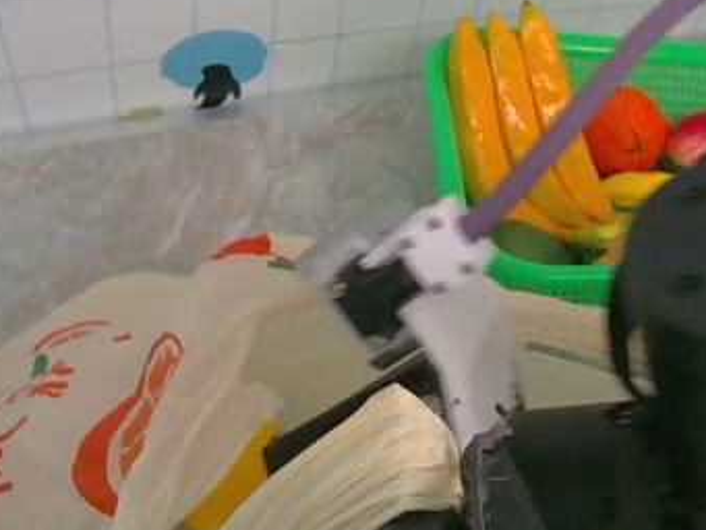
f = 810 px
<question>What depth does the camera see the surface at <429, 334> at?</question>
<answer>21.8 cm.</answer>
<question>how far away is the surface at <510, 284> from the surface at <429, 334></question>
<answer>28.0 cm.</answer>
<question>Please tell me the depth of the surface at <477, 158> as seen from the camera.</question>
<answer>60.8 cm.</answer>
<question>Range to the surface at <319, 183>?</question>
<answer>65.2 cm.</answer>
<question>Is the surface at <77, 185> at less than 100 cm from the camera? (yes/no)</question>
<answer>Yes.</answer>
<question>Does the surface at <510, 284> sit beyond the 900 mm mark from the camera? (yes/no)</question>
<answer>No.</answer>
